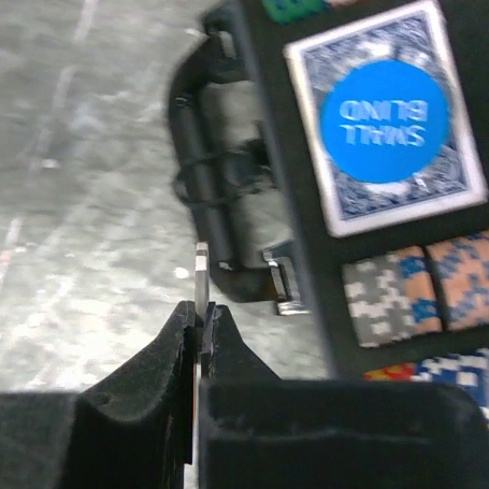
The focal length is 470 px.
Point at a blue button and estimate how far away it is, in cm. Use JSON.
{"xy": [385, 113], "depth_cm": 18.9}
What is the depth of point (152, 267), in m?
0.29
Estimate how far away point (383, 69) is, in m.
0.19
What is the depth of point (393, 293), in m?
0.20
